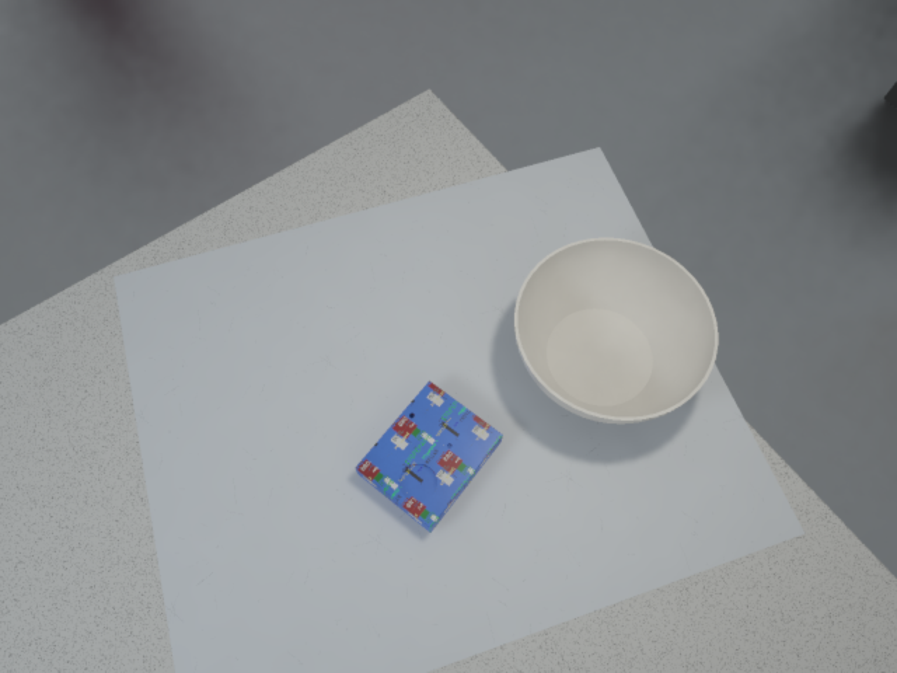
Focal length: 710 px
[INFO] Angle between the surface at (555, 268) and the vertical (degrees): 18°
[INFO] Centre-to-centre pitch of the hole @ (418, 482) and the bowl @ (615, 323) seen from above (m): 0.208 meters
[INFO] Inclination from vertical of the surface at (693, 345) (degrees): 25°
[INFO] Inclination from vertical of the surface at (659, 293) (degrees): 28°
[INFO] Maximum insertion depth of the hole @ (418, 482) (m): 0.003 meters
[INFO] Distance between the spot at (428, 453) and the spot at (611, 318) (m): 0.222 meters
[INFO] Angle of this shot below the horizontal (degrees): 65°
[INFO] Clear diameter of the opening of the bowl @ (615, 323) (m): 0.167 meters
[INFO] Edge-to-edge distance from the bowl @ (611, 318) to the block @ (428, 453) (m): 0.052 meters
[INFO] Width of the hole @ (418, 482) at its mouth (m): 0.032 meters
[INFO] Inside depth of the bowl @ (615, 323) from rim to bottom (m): 0.069 meters
